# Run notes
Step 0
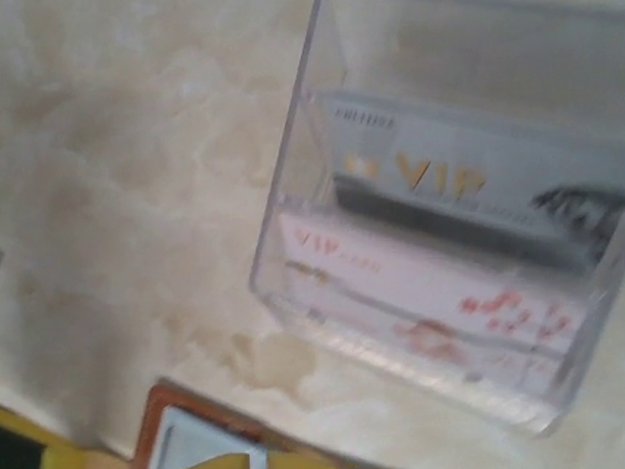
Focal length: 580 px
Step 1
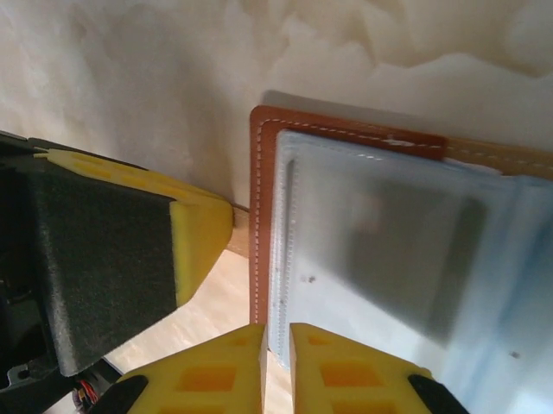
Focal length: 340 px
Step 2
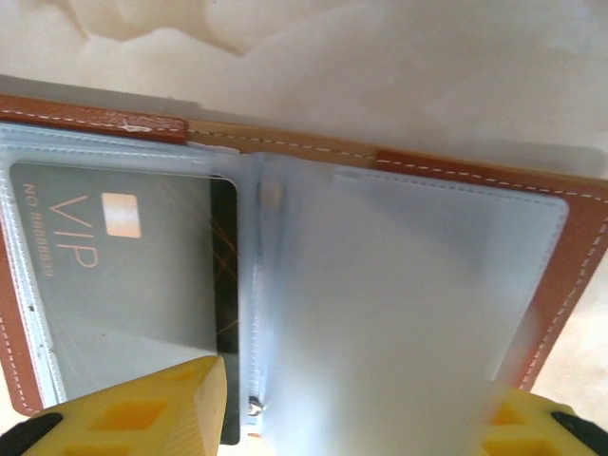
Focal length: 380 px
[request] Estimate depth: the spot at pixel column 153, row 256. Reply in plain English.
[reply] The spot at pixel column 153, row 256 lies at roughly 9.7 cm from the camera.
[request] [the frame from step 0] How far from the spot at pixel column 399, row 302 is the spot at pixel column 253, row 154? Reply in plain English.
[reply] As the crow flies, the spot at pixel column 253, row 154 to the spot at pixel column 399, row 302 is 9.9 cm.
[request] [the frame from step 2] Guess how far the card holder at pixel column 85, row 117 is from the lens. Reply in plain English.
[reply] The camera sees the card holder at pixel column 85, row 117 at a depth of 8.6 cm.
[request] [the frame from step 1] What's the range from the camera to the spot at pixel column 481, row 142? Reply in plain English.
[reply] The depth of the spot at pixel column 481, row 142 is 7.9 cm.
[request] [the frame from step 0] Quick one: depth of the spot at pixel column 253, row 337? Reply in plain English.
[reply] By my estimate, the spot at pixel column 253, row 337 is 24.3 cm from the camera.
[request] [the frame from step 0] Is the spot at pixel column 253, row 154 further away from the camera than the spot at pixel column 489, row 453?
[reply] yes
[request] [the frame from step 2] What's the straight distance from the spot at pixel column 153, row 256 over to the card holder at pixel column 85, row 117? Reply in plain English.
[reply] The spot at pixel column 153, row 256 and the card holder at pixel column 85, row 117 are 3.7 cm apart.
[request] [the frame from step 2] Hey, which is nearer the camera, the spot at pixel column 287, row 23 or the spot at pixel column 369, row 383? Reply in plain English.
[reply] For the spot at pixel column 287, row 23 versus the spot at pixel column 369, row 383, closer to the camera is the spot at pixel column 287, row 23.
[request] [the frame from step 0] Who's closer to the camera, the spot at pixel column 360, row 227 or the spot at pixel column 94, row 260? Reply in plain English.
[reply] In the depth comparison of the spot at pixel column 360, row 227 and the spot at pixel column 94, row 260, the closer one is the spot at pixel column 360, row 227.
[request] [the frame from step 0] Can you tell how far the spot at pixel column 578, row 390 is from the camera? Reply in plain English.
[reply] The z-distance from the camera to the spot at pixel column 578, row 390 is 19.5 cm.
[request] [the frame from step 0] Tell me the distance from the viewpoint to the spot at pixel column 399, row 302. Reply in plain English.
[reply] The scene depth at the spot at pixel column 399, row 302 is 19.3 cm.
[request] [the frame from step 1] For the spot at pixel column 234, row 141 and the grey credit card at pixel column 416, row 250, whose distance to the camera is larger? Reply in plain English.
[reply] Of the spot at pixel column 234, row 141 and the grey credit card at pixel column 416, row 250, the one sitting further away is the spot at pixel column 234, row 141.
